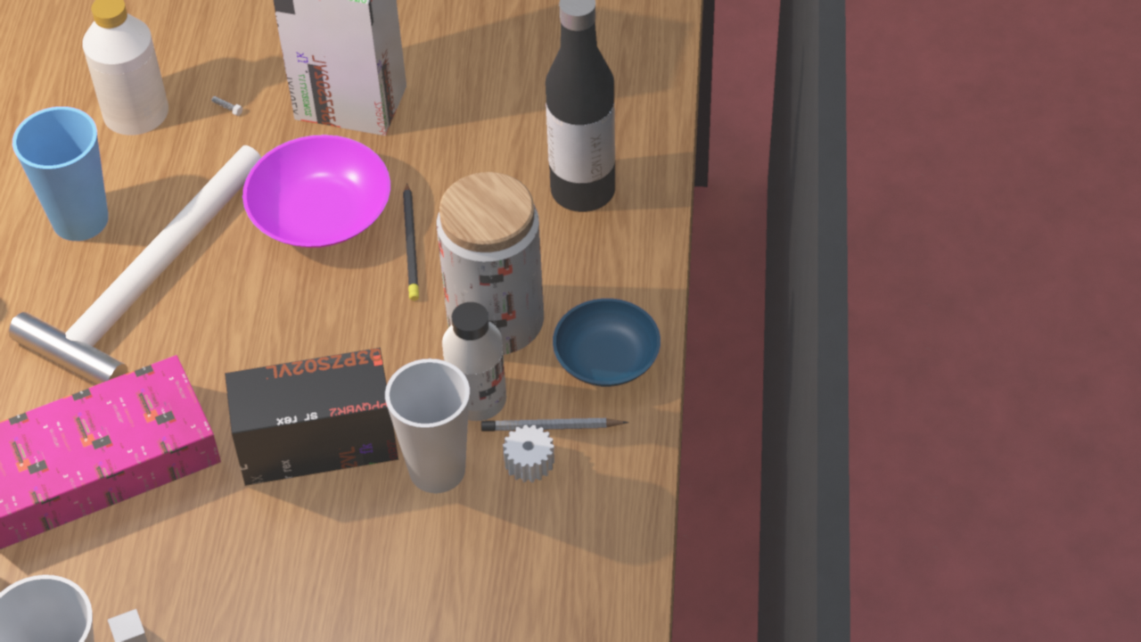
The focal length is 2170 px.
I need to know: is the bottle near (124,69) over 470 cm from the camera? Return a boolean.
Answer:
False
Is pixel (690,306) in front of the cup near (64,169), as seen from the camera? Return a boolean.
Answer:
False
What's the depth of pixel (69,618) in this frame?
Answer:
168 cm, roughly.
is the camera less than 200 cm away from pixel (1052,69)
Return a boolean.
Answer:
False
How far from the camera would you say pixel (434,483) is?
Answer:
Depth: 177 cm.
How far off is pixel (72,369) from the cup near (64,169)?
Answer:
About 17 cm, straight-line.
